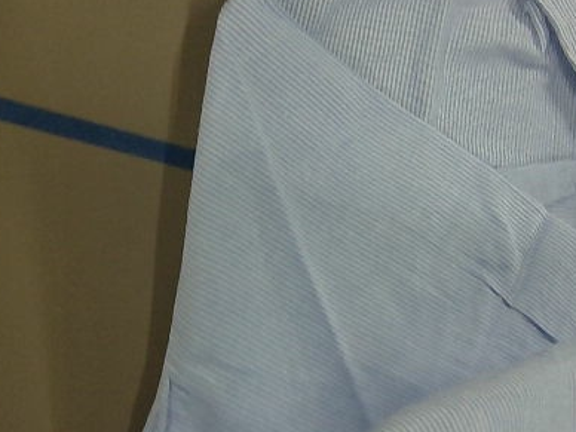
**Question:** need distance the point at x=190, y=419 to the point at x=156, y=305
(A) 24.2 centimetres (B) 50.5 centimetres (C) 5.6 centimetres (D) 11.6 centimetres
**Answer:** C

**Question:** Would you say the point at x=389, y=404 lies more than 70 centimetres from where the camera is?
(A) Yes (B) No
**Answer:** B

**Question:** Tell me how far it is between the point at x=429, y=238 and the point at x=120, y=69.
(A) 108.2 centimetres (B) 59.2 centimetres (C) 17.7 centimetres (D) 32.4 centimetres
**Answer:** C

**Question:** Need depth of the point at x=300, y=400 from the camera.
(A) 68.7 centimetres (B) 34.5 centimetres
**Answer:** B

**Question:** i need the depth for the point at x=429, y=238
(A) 19.4 centimetres (B) 36.3 centimetres
**Answer:** B

**Question:** Guess how far the point at x=156, y=305 is from the lens.
(A) 18.9 centimetres (B) 32.7 centimetres
**Answer:** B

**Question:** What is the distance between the camera and the point at x=120, y=69?
(A) 32.1 centimetres (B) 69.3 centimetres
**Answer:** A

**Question:** How much distance separates the camera from the point at x=190, y=419?
(A) 20.3 centimetres (B) 33.0 centimetres (C) 87.3 centimetres (D) 53.7 centimetres
**Answer:** B

